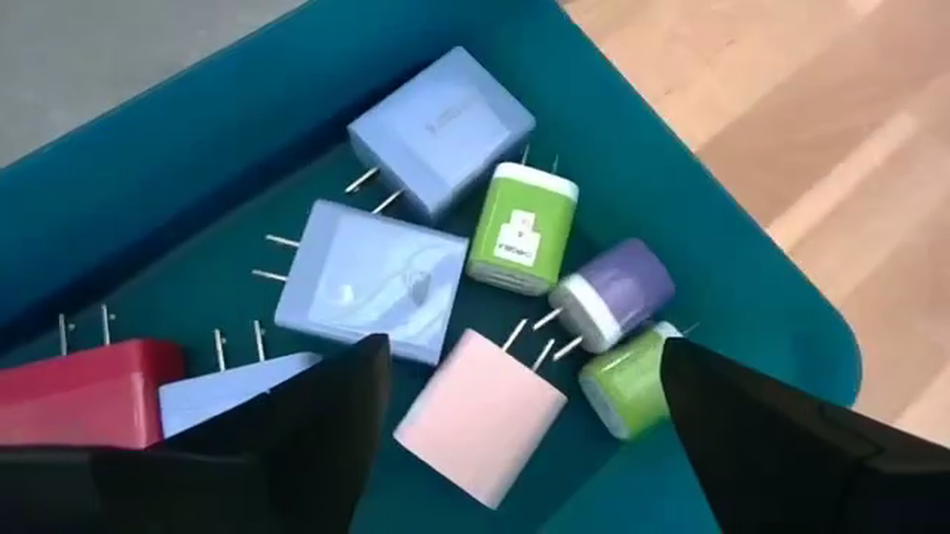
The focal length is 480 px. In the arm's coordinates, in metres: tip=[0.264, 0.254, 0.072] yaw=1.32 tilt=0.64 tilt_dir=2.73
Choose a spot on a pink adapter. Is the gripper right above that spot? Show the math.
Pink adapter: at (483, 423)
Where the gripper would land: (491, 372)
Gap right in the picture ≈ -0.003 m
Gap up in the picture ≈ -0.016 m
Picture right, in the arm's axes = (cos(yaw), sin(yaw)) = (cos(1.32), sin(1.32)) = (0.248, 0.969)
Picture up, in the arm's axes = (-sin(yaw), cos(yaw)) = (-0.969, 0.248)
Move = gap right × picture right + gap up × picture up = -0.003 × (0.248, 0.969) + (-0.016) × (-0.969, 0.248) = (0.015, -0.007) m
Target = tip + move = (0.264, 0.254) + (0.015, -0.007) = (0.279, 0.247) m
Length of the move = √(0.015² + (-0.007)²) = 0.017 m
Lined up (within 0.02 m)? 0.017 < 0.02, so yes
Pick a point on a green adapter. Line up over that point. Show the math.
Green adapter: at (521, 232)
Where the gripper would land: (491, 372)
Gap right in the picture ≈ 0.010 m
Gap up in the picture ≈ 0.048 m
Picture right, in the arm's axes = (cos(yaw), sin(yaw)) = (cos(1.32), sin(1.32)) = (0.248, 0.969)
Picture up, in the arm's axes = (-sin(yaw), cos(yaw)) = (-0.969, 0.248)
Move = gap right × picture right + gap up × picture up = 0.010 × (0.248, 0.969) + 0.048 × (-0.969, 0.248) = (-0.044, 0.022) m
Target = tip + move = (0.264, 0.254) + (-0.044, 0.022) = (0.220, 0.276) m
Length of the move = √((-0.044)² + 0.022²) = 0.049 m
Lined up before the move (within 0.02 m)? 0.049 ≥ 0.02, so no
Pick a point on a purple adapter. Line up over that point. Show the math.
Purple adapter: at (616, 289)
Where the gripper would land: (491, 372)
Gap right in the picture ≈ 0.044 m
Gap up in the picture ≈ 0.028 m
Picture right, in the arm's axes = (cos(yaw), sin(yaw)) = (cos(1.32), sin(1.32)) = (0.248, 0.969)
Picture up, in the arm's axes = (-sin(yaw), cos(yaw)) = (-0.969, 0.248)
Move = gap right × picture right + gap up × picture up = 0.044 × (0.248, 0.969) + 0.028 × (-0.969, 0.248) = (-0.016, 0.050) m
Target = tip + move = (0.264, 0.254) + (-0.016, 0.050) = (0.248, 0.304) m
Length of the move = √((-0.016)² + 0.050²) = 0.052 m
Lined up before the move (within 0.02 m)? 0.052 ≥ 0.02, so no
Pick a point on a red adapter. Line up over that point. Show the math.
Red adapter: at (89, 392)
Where the gripper would land: (491, 372)
Gap right in the picture ≈ -0.124 m
Gap up in the picture ≈ -0.008 m
Picture right, in the arm's axes = (cos(yaw), sin(yaw)) = (cos(1.32), sin(1.32)) = (0.248, 0.969)
Picture up, in the arm's axes = (-sin(yaw), cos(yaw)) = (-0.969, 0.248)
Move = gap right × picture right + gap up × picture up = -0.124 × (0.248, 0.969) + (-0.008) × (-0.969, 0.248) = (-0.023, -0.122) m
Target = tip + move = (0.264, 0.254) + (-0.023, -0.122) = (0.241, 0.132) m
Length of the move = √((-0.023)² + (-0.122)²) = 0.124 m
Lined up before the move (within 0.02 m)? 0.124 ≥ 0.02, so no
